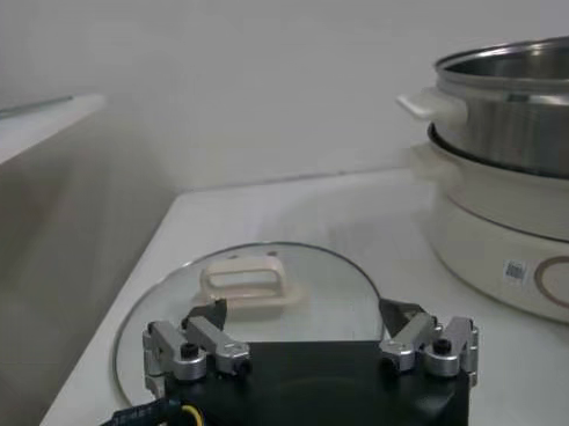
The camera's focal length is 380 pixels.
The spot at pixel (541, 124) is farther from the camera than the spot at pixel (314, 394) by one hundred forty-seven millimetres.
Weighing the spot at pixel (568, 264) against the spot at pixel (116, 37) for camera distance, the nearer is the spot at pixel (568, 264).
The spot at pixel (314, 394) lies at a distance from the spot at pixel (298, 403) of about seven millimetres.
